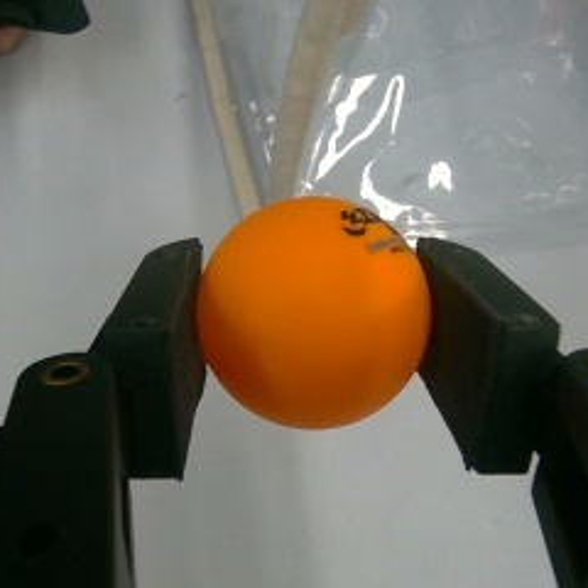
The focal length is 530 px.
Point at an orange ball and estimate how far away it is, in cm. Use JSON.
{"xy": [314, 314], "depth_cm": 8.9}
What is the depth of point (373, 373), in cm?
9.1
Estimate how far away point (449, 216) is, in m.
0.274
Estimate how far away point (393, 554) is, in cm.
24.5
